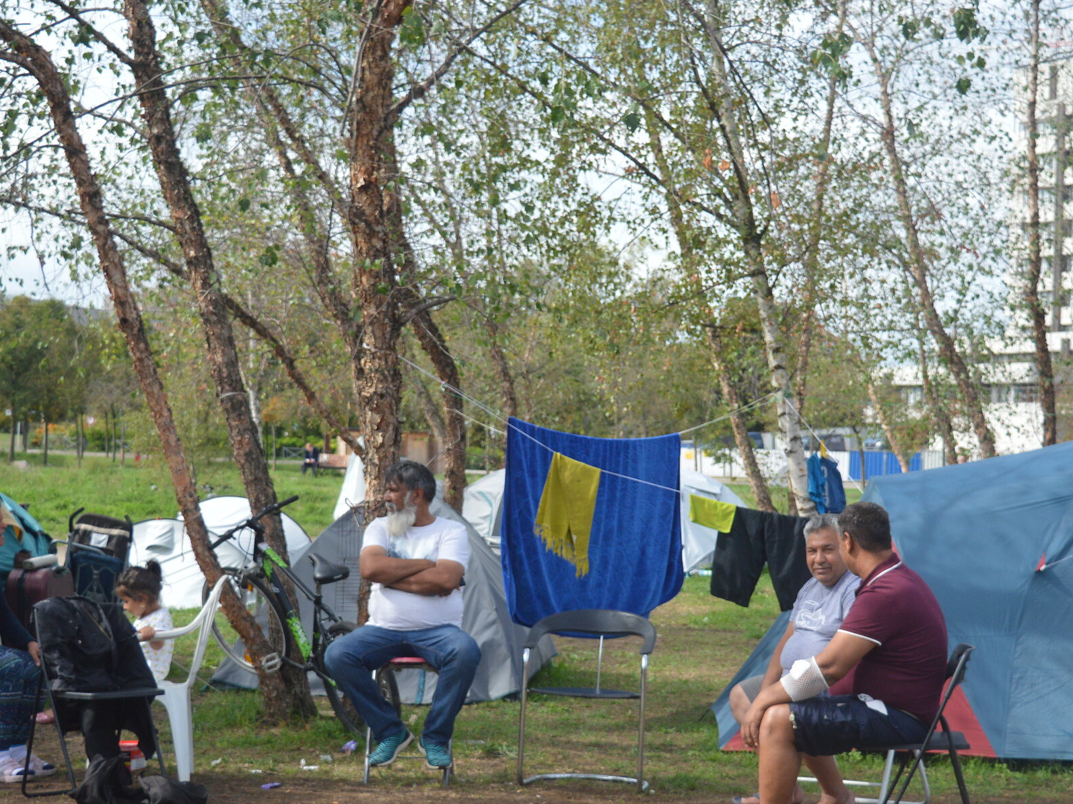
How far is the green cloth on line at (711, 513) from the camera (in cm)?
702.7
